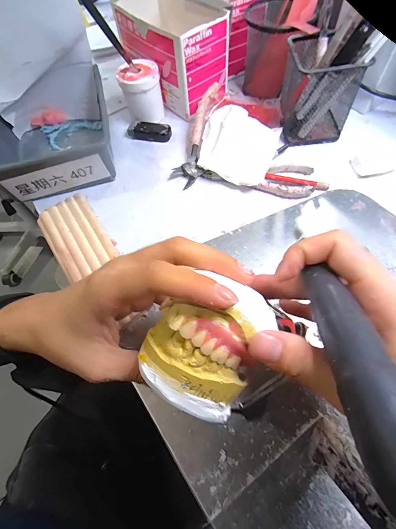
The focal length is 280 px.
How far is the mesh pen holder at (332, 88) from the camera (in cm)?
34.9
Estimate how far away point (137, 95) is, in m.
0.37
